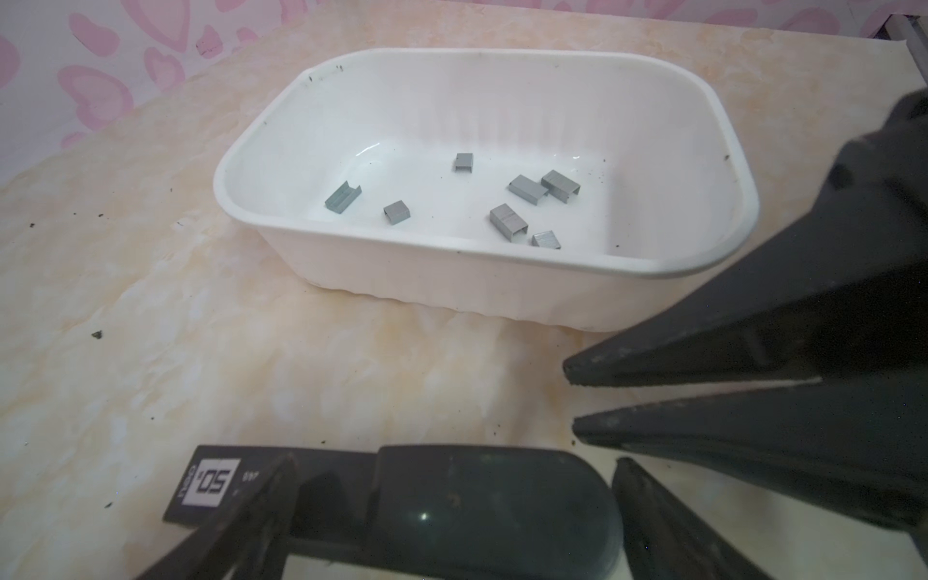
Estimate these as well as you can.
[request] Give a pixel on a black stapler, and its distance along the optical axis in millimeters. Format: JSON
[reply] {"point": [477, 501], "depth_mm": 78}
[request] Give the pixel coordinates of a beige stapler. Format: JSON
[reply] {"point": null}
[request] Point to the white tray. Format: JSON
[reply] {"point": [226, 170]}
